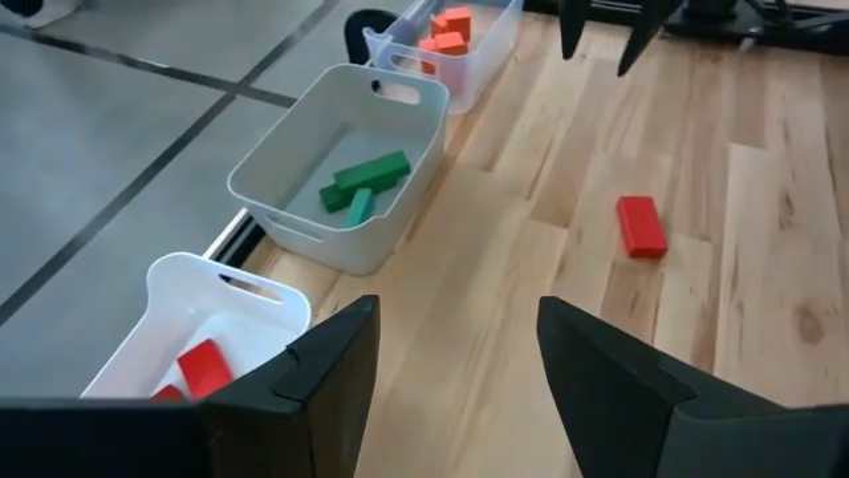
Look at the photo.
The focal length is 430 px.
With pixel rows counted downward from the top edge, which has the larger row number, the block at 644,238 or the orange cube at 460,21?
Answer:
the block
To separate the orange cube at 460,21 from the block at 644,238 by inserting the gripper between them, on which side of the block at 644,238 does it enter in the image, right or left?
Answer:
left
To get the block at 644,238 more centred, should the arm rotate the camera a bit right?
Answer:
yes
